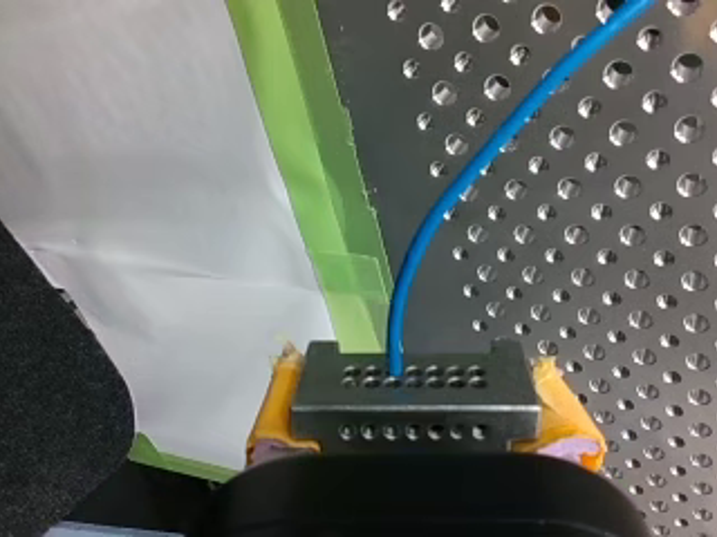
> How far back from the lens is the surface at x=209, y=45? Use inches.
11.1
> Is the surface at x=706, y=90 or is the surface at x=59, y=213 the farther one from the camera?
surface at x=59, y=213
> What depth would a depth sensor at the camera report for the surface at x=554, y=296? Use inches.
10.8
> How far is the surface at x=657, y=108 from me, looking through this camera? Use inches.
8.3
